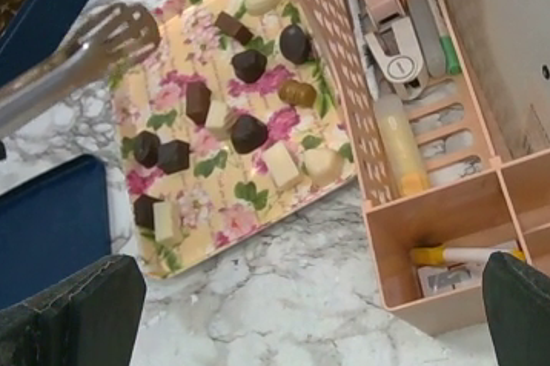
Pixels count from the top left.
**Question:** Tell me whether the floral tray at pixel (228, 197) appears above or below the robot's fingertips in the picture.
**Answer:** In the picture, the floral tray at pixel (228, 197) is above the robot's fingertips.

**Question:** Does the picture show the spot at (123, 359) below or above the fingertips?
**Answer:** The spot at (123, 359) appears below the fingertips in the picture.

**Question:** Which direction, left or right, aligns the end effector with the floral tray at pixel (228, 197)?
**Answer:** Left, I think.

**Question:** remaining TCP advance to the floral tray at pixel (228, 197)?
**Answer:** 24.7 cm or so.

